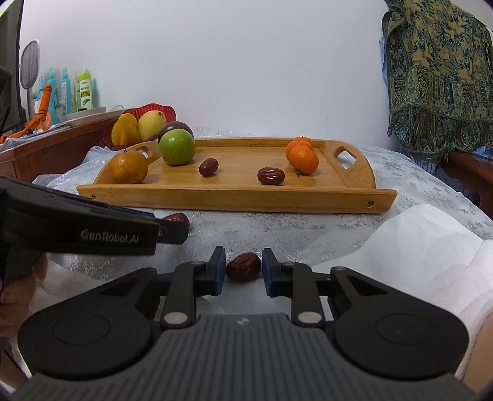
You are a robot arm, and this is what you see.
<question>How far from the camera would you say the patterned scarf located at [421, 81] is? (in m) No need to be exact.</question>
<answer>0.47 m</answer>
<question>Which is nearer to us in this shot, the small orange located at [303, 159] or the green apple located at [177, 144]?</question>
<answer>the small orange</answer>
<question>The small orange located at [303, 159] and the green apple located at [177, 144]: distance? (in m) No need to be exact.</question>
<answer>0.19 m</answer>
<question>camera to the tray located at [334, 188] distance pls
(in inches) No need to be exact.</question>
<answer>8 in</answer>
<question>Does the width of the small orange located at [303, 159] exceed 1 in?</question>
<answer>yes</answer>
